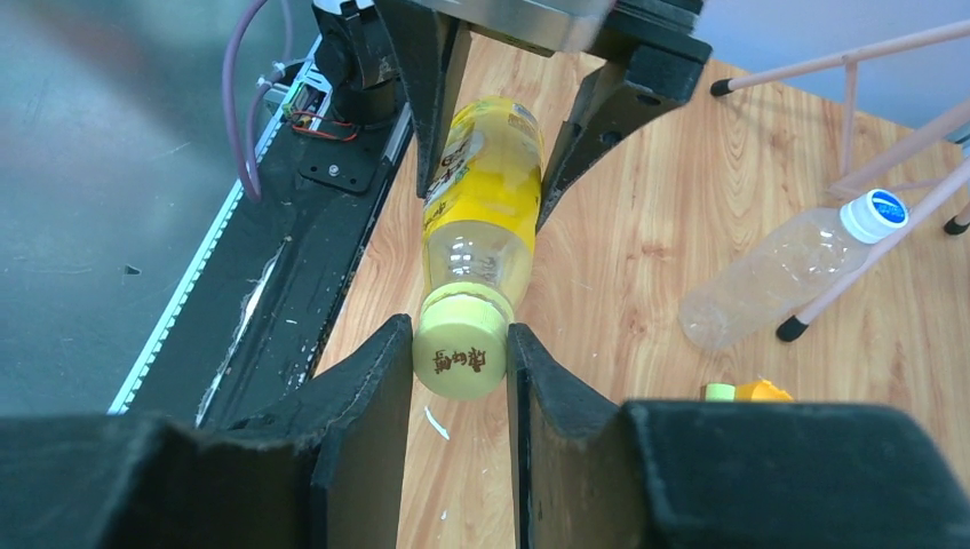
Please tell me the depth of the yellow bottle as seen from the camera.
1. 20.7 centimetres
2. 40.5 centimetres
1
Would a 2 centimetres slot accommodate the yellow bottle widthwise?
1. Yes
2. No
2
How far away does the yellow cap sit from the point where this was shot?
1. 3.9 centimetres
2. 7.4 centimetres
3. 13.9 centimetres
3
